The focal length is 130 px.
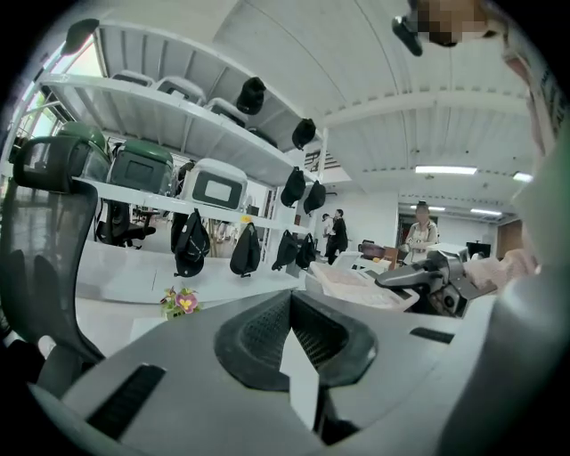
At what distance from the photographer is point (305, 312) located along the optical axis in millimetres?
87

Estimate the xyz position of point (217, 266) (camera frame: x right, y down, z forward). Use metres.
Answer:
(-0.533, 0.306, 0.937)

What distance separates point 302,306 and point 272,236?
1.382 metres

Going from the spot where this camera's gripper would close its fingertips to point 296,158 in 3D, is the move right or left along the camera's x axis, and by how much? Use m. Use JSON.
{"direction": "right", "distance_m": 0.084}

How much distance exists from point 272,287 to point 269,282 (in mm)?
60

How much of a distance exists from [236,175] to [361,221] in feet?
13.951

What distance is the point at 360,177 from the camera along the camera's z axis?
343.7 cm

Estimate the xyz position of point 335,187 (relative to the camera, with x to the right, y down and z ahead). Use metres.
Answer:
(1.682, -1.389, 4.528)

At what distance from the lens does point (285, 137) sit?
46.55 inches

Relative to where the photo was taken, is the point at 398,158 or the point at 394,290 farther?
the point at 398,158

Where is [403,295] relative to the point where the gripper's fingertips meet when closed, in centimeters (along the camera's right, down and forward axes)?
(16.8, 5.1, 4.3)

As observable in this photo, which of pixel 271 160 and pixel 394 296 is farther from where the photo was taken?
pixel 271 160

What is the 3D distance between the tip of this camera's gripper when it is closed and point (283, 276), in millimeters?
1030

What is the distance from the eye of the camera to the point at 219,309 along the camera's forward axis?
0.236 feet

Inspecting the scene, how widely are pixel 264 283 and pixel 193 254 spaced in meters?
0.519

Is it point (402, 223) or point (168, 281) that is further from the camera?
point (402, 223)

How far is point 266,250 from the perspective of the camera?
1479mm

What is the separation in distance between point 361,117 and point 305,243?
2.000 m

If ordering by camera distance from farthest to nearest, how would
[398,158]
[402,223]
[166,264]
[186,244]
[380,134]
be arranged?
[402,223]
[398,158]
[380,134]
[166,264]
[186,244]

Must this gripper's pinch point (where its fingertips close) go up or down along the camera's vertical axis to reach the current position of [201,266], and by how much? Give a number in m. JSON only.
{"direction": "down", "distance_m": 0.124}

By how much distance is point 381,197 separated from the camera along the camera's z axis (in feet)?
12.418

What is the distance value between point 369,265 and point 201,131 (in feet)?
7.027

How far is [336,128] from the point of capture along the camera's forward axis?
2063 mm

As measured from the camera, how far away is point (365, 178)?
11.579 ft

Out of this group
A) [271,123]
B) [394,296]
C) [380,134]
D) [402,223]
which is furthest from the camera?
[402,223]

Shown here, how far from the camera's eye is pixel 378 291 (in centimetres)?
16.1

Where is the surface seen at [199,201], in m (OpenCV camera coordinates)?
(-0.418, -0.119, 0.571)
